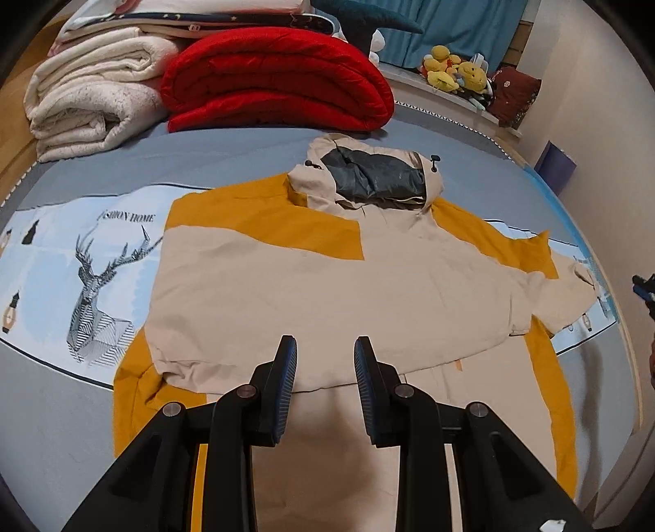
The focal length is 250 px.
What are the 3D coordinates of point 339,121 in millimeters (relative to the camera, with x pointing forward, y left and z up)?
(534, -33, 383)

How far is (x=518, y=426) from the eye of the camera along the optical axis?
8.51 inches

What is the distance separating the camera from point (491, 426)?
5.6 centimetres

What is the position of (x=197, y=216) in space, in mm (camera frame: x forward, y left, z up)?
(284, 164, 77)

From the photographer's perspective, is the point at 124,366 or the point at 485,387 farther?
the point at 485,387

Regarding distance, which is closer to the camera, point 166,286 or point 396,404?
point 396,404

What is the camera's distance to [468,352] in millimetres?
269

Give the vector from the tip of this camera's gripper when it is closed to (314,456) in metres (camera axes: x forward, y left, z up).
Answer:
(0.050, 0.010, -0.122)

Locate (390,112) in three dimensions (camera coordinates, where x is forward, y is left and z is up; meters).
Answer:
(0.530, -0.162, 0.419)

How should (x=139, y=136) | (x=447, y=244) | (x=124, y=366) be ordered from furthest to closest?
(x=139, y=136) → (x=447, y=244) → (x=124, y=366)

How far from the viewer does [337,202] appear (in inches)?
14.08

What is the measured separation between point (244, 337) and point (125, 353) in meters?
0.128

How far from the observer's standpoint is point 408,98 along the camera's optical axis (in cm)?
89.8

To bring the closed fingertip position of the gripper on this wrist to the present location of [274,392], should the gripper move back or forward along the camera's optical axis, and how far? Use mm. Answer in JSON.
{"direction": "back", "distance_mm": 51}

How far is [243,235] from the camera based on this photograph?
280 millimetres

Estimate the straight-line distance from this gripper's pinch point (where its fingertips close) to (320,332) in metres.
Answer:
0.122

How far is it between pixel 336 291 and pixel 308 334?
61mm

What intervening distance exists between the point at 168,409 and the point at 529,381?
414mm

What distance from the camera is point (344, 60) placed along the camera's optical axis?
0.388 m

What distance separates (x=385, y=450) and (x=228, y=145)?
0.571m

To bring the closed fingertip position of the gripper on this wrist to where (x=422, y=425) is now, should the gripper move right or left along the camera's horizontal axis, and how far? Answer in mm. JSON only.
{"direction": "right", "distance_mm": 28}

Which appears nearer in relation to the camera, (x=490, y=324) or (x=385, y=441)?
(x=385, y=441)

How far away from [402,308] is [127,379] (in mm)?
311

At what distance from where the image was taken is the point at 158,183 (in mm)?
352

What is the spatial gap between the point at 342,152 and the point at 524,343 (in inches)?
18.65

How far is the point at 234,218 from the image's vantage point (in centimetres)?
28.6

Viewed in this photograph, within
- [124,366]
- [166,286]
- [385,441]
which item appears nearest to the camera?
[385,441]
